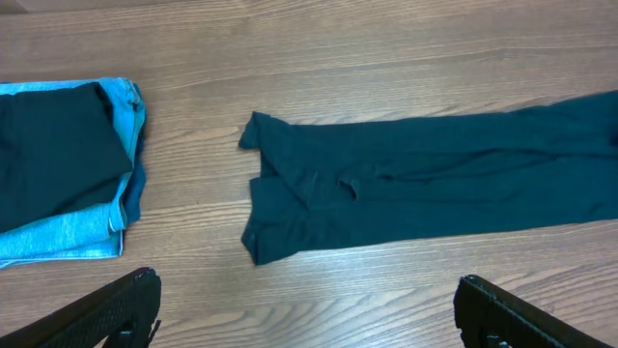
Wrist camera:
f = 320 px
> whats the distance to the dark garment near (x=65, y=160) from the gripper fingers
A: 9.3 cm
B: 4.4 cm
C: 41.7 cm
D: 19.7 cm
C
> From the fingertips, how far forward (along the gripper axis) is the cloth near (x=78, y=235)?
A: 45.4 cm
B: 25.8 cm
B
> I need to line up with the cloth near (x=78, y=235). How far sideways?
A: left by 30.3 cm
B: right by 30.3 cm
A
